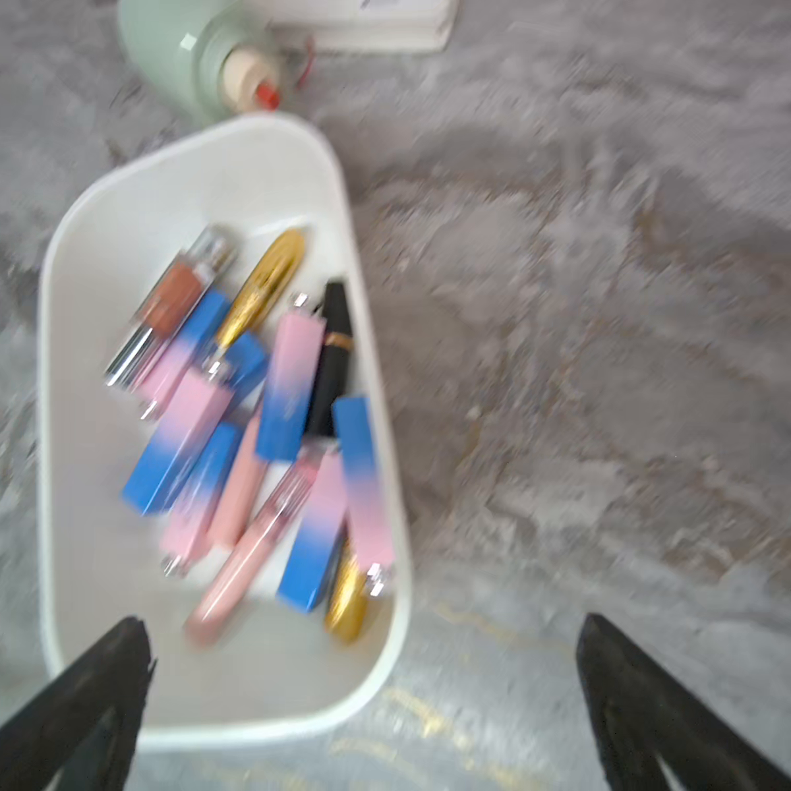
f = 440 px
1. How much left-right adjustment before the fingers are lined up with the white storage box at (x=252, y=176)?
0.065 meters left.
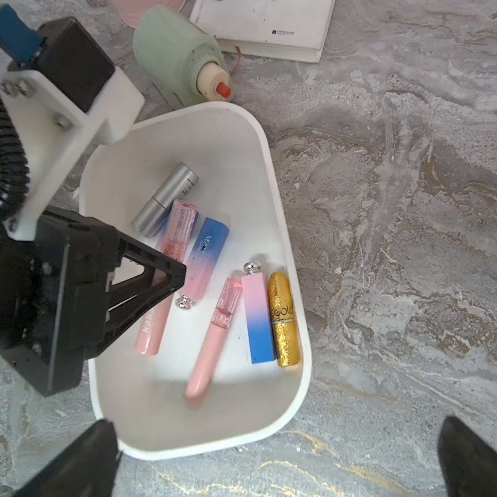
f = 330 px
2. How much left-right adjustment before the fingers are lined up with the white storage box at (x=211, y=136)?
0.068 meters left.
